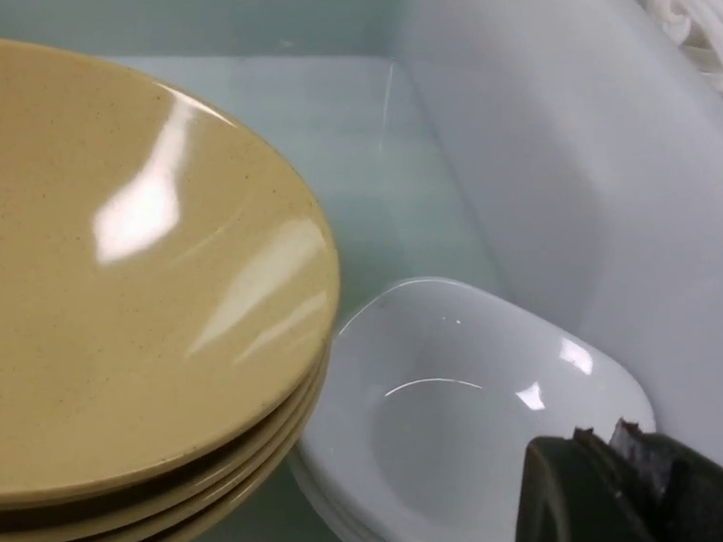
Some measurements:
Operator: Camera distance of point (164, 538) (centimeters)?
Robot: 22.1 cm
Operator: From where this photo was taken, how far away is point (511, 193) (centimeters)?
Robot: 46.4 cm
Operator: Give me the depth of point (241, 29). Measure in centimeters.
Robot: 57.7 cm
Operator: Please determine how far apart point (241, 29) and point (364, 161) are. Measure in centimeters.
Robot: 13.7 cm
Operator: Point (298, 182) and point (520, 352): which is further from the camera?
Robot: Point (520, 352)
